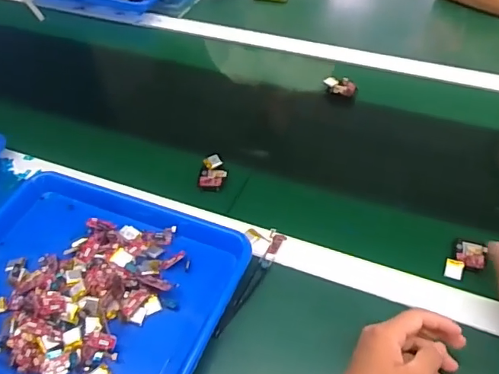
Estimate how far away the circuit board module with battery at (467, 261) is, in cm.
57.8
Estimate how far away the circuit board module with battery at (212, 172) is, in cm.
69.7
